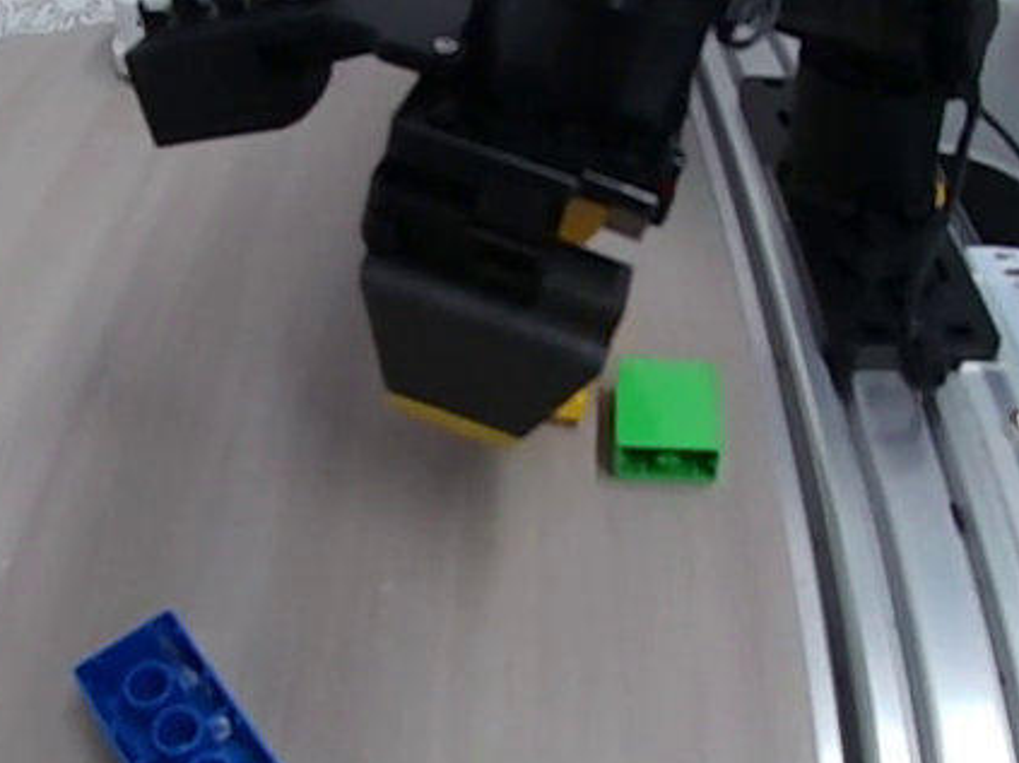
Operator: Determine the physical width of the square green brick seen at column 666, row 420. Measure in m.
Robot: 0.032
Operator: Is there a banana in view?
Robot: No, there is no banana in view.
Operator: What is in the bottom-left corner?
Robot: It is a blue toy brick with its hollow underside showing.
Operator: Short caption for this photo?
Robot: Robot gripper above toy bricks
